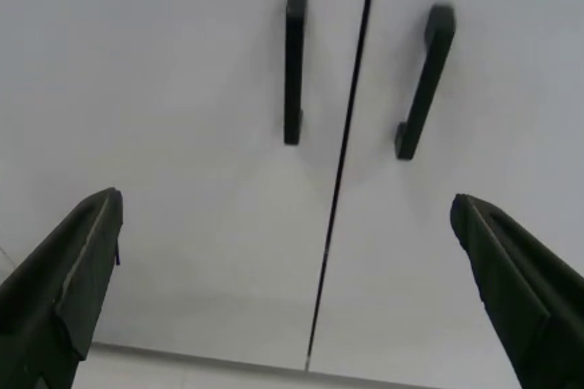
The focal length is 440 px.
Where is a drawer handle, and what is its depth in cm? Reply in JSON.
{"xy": [441, 15], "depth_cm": 24.4}
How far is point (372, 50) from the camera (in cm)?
27.3
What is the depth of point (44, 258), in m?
0.091
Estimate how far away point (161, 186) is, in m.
0.397
